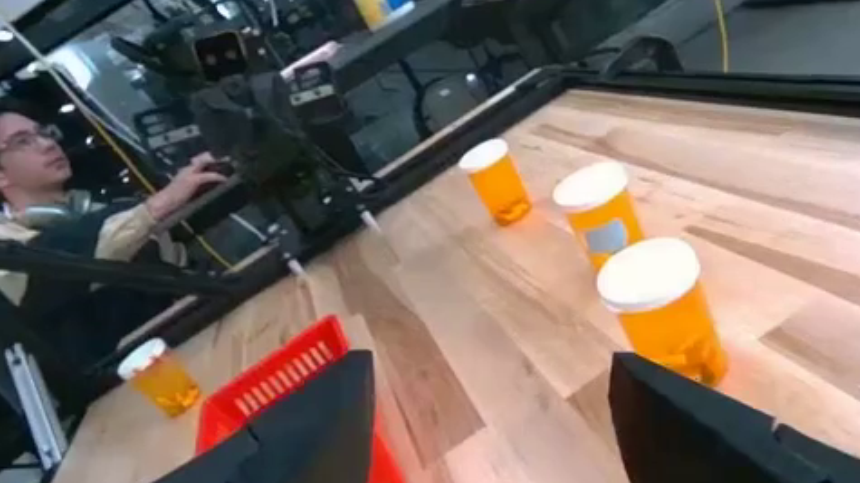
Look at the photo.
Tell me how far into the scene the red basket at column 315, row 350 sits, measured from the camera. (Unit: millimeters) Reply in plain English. Measured from the camera, the red basket at column 315, row 350 is 421 mm away.
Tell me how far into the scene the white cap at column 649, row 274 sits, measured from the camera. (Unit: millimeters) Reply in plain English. Measured from the camera, the white cap at column 649, row 274 is 259 mm away.
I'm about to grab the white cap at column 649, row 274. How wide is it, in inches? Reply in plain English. The physical width of the white cap at column 649, row 274 comes out to 1.7 in.
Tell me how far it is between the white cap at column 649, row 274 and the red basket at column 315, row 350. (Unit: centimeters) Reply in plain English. The direct distance between the white cap at column 649, row 274 and the red basket at column 315, row 350 works out to 24.9 cm.
